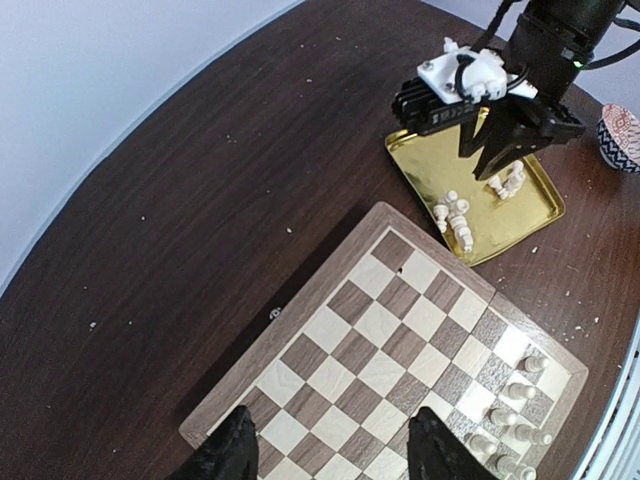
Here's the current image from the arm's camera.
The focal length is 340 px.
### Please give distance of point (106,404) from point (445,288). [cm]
36.9 cm

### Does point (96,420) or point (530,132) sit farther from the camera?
Point (96,420)

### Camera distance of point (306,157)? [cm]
37.6 cm

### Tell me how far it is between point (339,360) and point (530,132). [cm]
23.3 cm

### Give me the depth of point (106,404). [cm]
28.1 cm

